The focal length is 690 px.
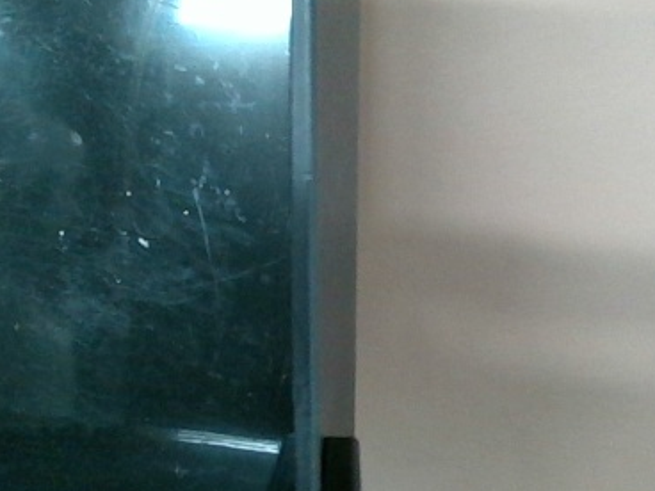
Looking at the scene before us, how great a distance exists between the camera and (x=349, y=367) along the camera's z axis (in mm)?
187

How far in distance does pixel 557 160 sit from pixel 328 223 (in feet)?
0.65

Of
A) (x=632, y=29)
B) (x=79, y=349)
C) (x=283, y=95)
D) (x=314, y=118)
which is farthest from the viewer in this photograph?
(x=632, y=29)

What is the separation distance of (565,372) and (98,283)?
216mm

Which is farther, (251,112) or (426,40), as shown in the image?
(426,40)

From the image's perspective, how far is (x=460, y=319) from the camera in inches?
12.78

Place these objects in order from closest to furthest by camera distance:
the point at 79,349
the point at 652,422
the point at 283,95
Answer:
the point at 283,95 → the point at 79,349 → the point at 652,422

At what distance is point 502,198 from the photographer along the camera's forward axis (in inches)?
12.32

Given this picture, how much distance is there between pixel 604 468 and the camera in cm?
33.2

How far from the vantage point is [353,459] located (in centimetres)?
14.7

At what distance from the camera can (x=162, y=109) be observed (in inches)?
8.67

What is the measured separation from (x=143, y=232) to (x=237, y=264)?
0.108 feet

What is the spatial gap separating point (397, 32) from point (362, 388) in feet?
0.55

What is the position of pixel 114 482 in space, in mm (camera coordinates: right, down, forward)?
(-72, 81, 242)

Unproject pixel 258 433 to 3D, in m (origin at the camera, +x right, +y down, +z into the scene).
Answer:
(-0.022, 0.062, 0.231)

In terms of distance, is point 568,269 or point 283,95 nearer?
point 283,95

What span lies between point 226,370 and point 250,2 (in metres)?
0.12

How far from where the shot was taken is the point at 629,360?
322 millimetres

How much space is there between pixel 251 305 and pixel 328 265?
8.7 cm

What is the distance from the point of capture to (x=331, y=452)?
0.494 feet

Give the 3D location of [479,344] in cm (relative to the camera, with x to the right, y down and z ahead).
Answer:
(7.3, 4.7, 32.6)

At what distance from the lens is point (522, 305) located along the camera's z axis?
0.32 m

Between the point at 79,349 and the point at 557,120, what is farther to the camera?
the point at 557,120
